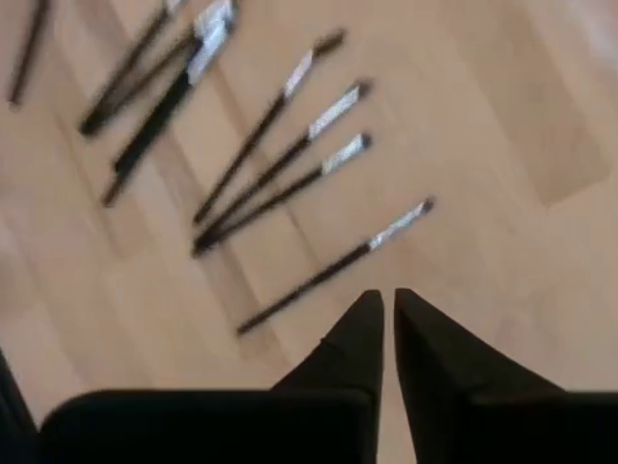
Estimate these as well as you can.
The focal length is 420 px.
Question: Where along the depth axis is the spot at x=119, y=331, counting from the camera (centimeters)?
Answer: Roughly 30 cm.

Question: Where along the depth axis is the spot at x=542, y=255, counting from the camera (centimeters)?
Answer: Roughly 24 cm.

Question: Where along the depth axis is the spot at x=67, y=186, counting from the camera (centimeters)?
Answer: Roughly 30 cm.

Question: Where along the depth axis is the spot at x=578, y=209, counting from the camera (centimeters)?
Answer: Roughly 24 cm.

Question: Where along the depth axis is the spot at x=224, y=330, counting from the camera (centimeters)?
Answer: Roughly 28 cm.

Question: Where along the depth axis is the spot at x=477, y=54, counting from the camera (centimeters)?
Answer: Roughly 25 cm.

